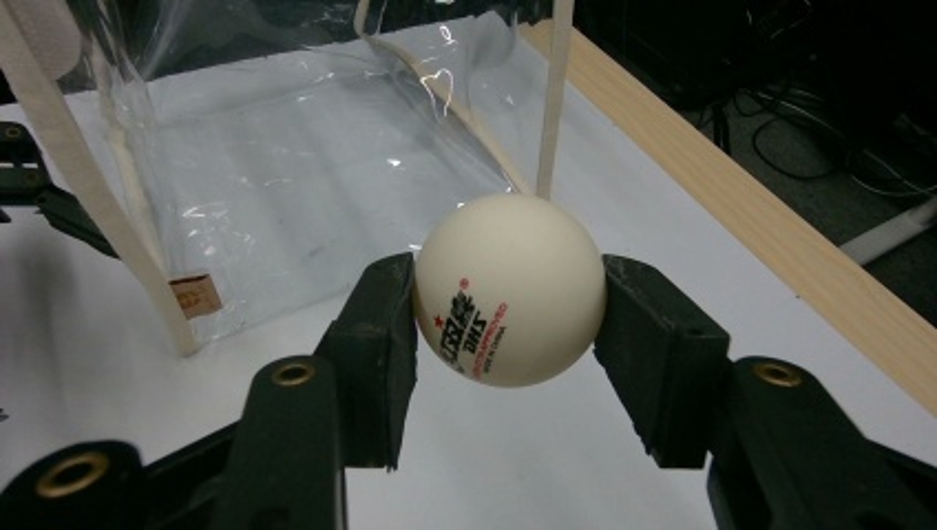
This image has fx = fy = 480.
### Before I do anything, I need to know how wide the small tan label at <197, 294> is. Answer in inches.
~0.7 inches

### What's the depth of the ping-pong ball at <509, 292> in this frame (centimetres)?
~7.2 centimetres

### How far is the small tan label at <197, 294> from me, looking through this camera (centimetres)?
~23.7 centimetres

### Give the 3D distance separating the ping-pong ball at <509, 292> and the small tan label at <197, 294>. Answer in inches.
~8.6 inches

